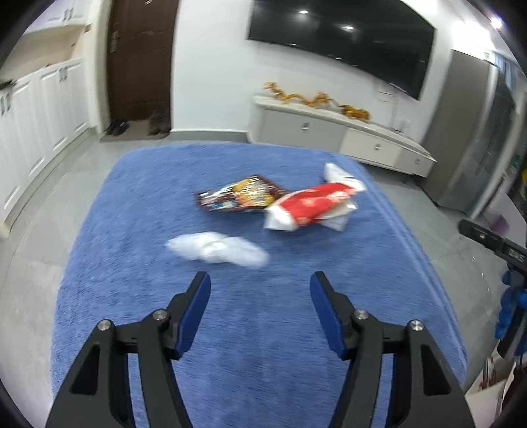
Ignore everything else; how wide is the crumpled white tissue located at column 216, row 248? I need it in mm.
~34 millimeters
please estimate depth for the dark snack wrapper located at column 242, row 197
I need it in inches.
~11.9 inches
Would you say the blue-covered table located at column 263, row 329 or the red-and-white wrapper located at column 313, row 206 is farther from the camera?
the red-and-white wrapper
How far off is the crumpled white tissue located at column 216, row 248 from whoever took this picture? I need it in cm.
~20.9 centimeters
